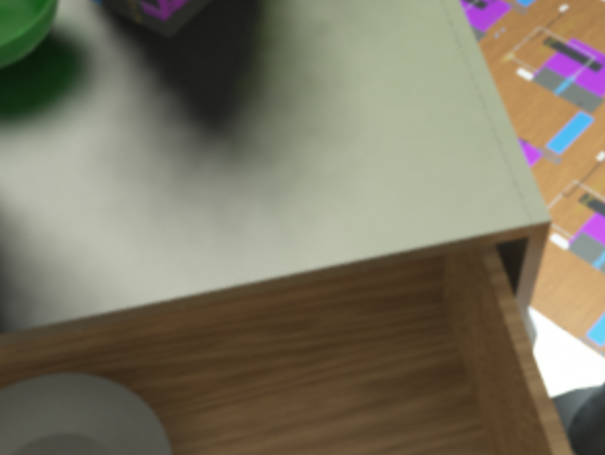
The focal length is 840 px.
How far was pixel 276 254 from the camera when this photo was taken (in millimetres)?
365

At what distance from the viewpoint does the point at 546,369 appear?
2.875 feet

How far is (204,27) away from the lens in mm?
455

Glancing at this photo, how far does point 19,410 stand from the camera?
50.5cm

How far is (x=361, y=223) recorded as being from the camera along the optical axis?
14.59 inches

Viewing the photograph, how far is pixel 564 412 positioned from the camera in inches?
27.33
